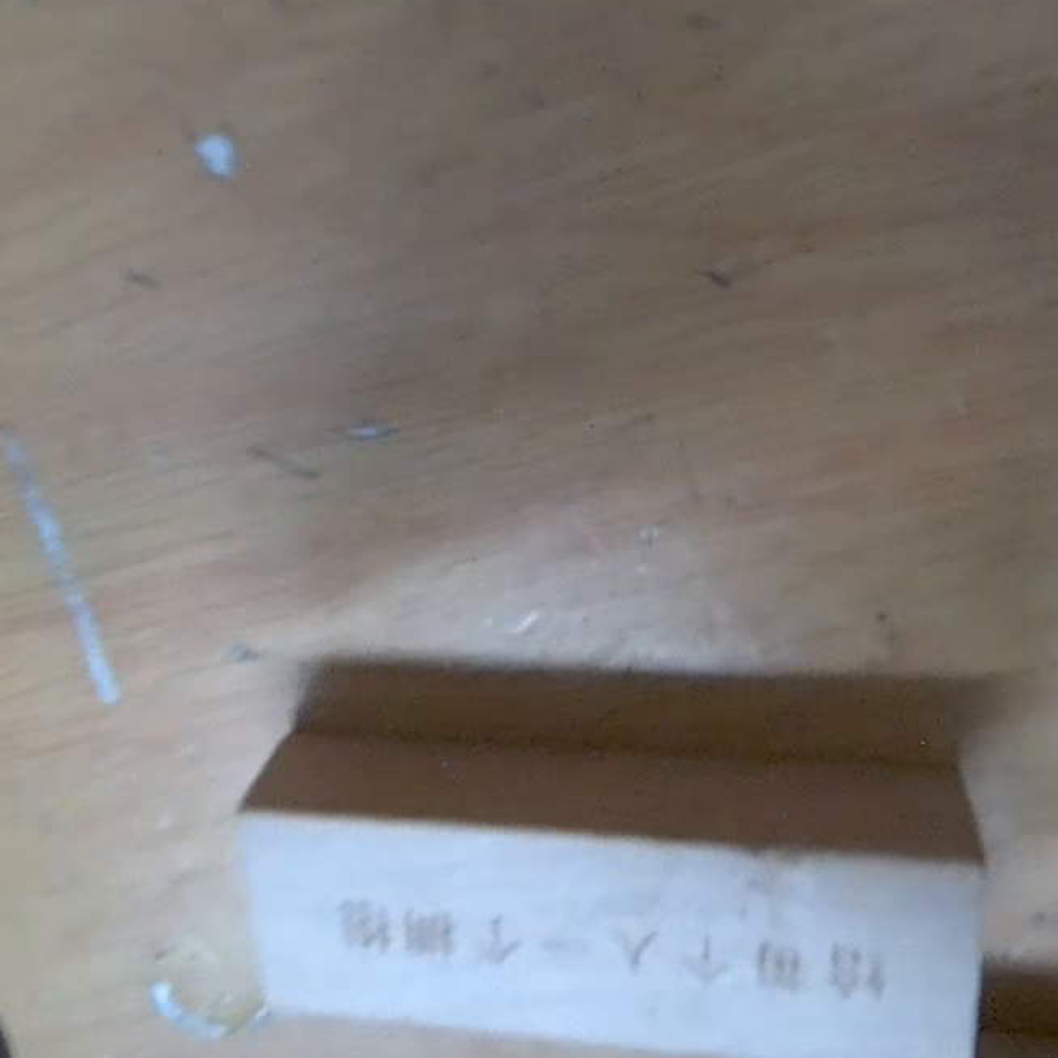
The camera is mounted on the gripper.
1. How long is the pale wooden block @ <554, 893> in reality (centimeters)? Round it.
Around 7 cm long.
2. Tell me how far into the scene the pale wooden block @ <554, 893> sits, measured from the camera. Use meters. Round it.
Close to 0.11 m.
